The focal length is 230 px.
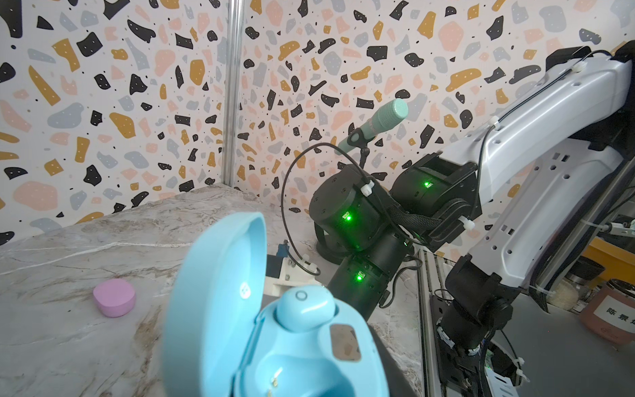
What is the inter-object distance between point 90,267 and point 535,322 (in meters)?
0.916

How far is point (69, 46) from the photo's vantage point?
41.5 centimetres

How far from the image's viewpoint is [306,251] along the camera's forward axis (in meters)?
0.566

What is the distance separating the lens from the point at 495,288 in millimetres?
345

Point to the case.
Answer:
[341, 349]

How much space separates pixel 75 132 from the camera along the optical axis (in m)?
0.450

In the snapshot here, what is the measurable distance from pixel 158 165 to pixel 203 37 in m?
0.357

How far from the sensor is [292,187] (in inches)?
32.54

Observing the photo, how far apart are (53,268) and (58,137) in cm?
23.8

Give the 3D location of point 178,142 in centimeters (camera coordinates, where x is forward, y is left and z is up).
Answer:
(66.8, 41.1, 15.2)

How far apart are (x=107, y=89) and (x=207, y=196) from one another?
328mm

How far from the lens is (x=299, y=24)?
27.15 inches

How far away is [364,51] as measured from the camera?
2.155ft

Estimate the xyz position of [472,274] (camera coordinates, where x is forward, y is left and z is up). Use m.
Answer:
(0.370, -0.250, -0.115)

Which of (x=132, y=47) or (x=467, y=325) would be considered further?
(x=132, y=47)

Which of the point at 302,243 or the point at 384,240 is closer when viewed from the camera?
the point at 384,240

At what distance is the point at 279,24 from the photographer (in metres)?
0.706

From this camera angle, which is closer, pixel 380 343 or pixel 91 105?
pixel 380 343
